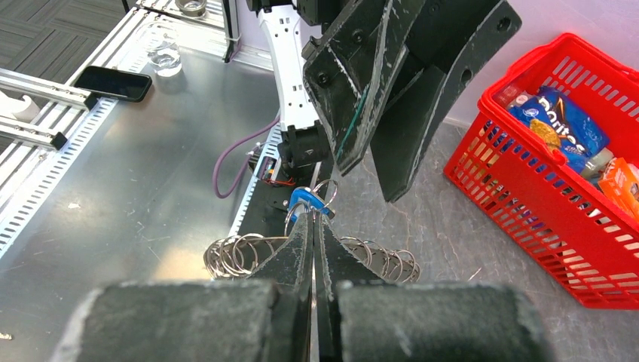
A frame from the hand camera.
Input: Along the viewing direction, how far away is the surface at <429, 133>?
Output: It's 16.1 cm away.
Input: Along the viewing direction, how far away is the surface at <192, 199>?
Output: It's 62.5 cm away.
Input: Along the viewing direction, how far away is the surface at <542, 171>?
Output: It's 51.6 cm away.
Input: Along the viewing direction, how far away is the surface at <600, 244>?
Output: It's 50.7 cm away.
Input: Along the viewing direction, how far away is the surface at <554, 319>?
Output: It's 60.8 cm away.
